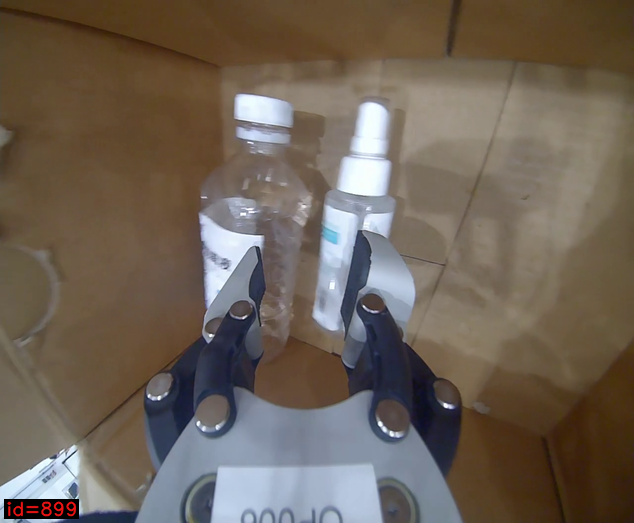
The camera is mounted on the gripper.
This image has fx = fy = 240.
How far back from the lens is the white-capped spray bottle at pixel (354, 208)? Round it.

It's about 12 cm away.

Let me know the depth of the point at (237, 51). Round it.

The camera is 13 cm from the point at (237, 51).

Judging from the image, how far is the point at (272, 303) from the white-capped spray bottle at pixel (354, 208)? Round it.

Best guess: 8 cm.

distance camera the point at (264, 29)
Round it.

Roughly 10 cm from the viewpoint.

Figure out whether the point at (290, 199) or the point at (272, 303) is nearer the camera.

The nearer one is the point at (290, 199).

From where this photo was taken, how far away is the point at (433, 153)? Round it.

Depth: 12 cm.

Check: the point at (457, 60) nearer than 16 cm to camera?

yes

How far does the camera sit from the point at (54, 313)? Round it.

Maybe 11 cm.

